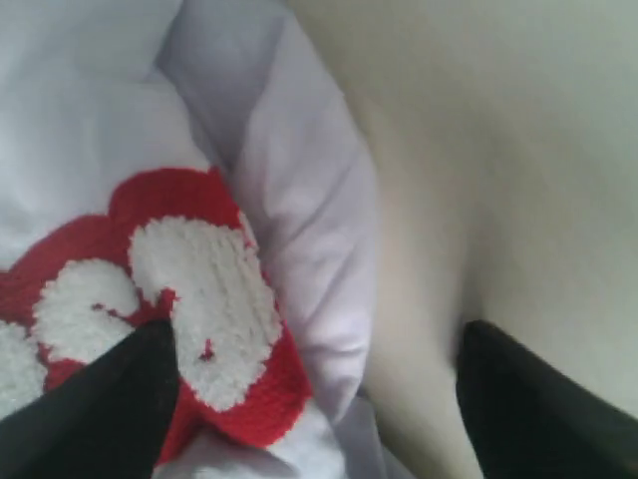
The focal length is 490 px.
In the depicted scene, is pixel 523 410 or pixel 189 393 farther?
pixel 189 393

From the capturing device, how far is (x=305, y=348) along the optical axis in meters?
0.130

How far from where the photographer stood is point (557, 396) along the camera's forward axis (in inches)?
3.28

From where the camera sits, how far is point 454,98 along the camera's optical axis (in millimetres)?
117

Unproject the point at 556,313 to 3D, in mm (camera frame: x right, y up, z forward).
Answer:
(55, -21, 114)

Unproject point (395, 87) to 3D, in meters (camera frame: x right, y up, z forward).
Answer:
(0.019, 0.033, 0.123)

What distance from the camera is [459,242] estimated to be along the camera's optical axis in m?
0.122

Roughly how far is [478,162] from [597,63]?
0.030 m

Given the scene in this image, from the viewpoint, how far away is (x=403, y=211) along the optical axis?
12.7cm

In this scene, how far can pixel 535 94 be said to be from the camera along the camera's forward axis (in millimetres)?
108

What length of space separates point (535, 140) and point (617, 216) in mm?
23

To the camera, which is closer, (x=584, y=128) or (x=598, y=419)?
(x=598, y=419)

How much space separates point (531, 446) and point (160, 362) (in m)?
0.074

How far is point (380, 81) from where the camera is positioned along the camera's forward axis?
0.409 feet

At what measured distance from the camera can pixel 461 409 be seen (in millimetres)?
119

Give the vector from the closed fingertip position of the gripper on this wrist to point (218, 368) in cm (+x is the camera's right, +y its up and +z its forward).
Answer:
(-2.4, -0.5, 0.3)

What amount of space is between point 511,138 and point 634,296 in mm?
43

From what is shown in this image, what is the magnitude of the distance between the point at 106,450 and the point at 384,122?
0.093m

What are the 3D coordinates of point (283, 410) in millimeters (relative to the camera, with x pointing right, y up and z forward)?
(-9, -49, 126)

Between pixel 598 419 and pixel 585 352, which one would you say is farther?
pixel 585 352

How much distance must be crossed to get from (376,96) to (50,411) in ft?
0.318

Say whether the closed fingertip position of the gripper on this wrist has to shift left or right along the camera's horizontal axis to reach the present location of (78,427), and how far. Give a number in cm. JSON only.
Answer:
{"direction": "left", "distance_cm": 3.5}

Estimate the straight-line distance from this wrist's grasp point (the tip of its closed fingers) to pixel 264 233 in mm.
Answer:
32

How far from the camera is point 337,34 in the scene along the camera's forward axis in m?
0.127

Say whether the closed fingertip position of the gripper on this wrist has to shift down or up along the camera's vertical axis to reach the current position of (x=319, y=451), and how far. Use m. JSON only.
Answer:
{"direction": "down", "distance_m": 0.028}
